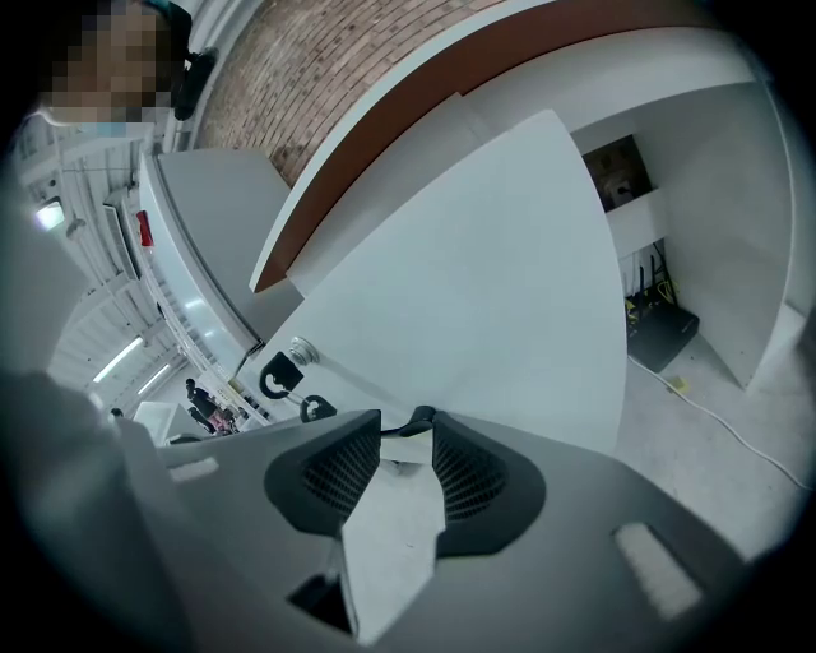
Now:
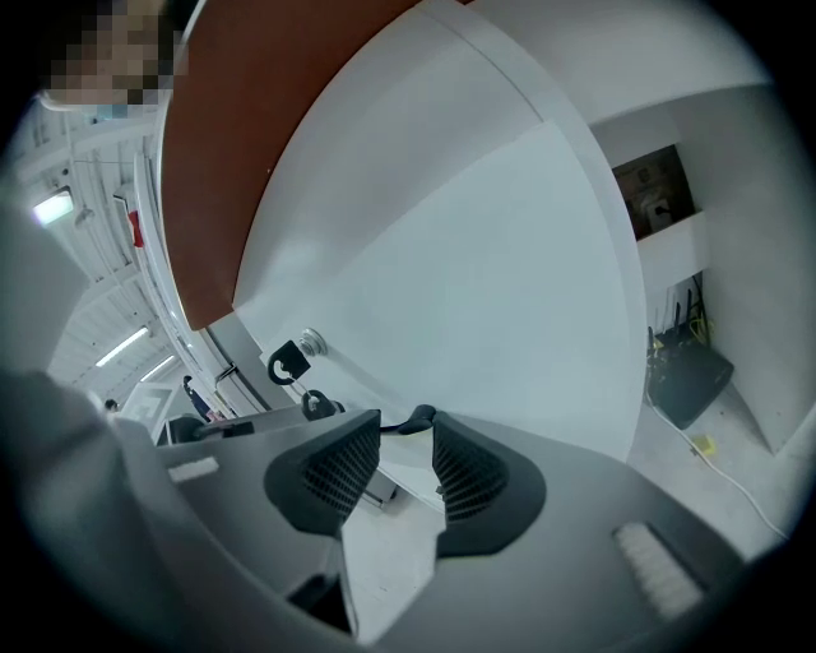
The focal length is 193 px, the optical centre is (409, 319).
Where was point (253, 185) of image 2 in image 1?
[347, 182]
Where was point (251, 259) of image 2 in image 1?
[327, 229]
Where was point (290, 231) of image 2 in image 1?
[370, 210]
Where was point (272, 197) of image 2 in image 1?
[357, 190]
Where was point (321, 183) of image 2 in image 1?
[396, 186]
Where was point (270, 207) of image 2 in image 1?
[355, 195]
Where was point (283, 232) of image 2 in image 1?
[364, 211]
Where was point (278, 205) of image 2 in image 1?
[362, 195]
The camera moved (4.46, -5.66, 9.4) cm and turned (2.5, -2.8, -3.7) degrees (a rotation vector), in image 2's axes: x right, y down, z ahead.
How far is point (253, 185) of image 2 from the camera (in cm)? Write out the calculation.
Match in image 1: (347, 182)
Lens distortion: too large to triangulate
Depth by eye ≈ 7.9 cm
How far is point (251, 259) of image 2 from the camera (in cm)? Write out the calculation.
Match in image 1: (327, 229)
Lens distortion: too large to triangulate
Depth by eye ≈ 12.6 cm
